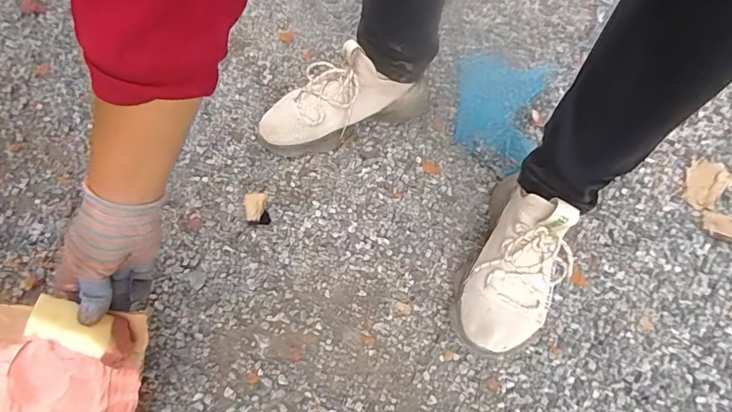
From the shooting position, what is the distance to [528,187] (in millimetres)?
543

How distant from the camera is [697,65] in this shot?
0.385 m

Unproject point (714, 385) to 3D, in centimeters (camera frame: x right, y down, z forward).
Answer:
(40.3, 21.0, 55.9)

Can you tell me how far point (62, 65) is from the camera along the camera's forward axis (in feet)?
2.315

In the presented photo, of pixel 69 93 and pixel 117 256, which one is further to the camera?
pixel 69 93

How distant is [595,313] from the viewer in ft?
1.950

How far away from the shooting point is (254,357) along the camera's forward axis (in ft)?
1.611

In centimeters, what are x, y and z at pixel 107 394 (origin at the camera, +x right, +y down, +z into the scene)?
(-25.0, 18.2, 41.3)

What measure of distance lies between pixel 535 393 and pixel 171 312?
423mm

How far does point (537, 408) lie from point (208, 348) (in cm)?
37.0

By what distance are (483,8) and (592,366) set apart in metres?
0.651

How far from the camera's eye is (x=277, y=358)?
0.493 m

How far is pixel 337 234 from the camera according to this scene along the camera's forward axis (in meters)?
0.597

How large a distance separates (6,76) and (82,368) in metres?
0.517

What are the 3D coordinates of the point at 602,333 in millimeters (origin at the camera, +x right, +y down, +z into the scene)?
(288, 158, 582)

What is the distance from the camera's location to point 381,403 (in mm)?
486

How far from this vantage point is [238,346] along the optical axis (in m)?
0.497

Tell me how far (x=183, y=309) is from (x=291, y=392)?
15.9 centimetres

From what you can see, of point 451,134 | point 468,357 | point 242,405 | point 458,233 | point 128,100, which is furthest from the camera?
point 451,134

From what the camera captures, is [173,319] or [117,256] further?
[173,319]

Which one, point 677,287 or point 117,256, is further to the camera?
point 677,287

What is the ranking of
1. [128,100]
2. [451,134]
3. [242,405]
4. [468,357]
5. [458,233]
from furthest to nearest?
1. [451,134]
2. [458,233]
3. [468,357]
4. [242,405]
5. [128,100]

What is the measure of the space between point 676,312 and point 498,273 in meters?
0.259
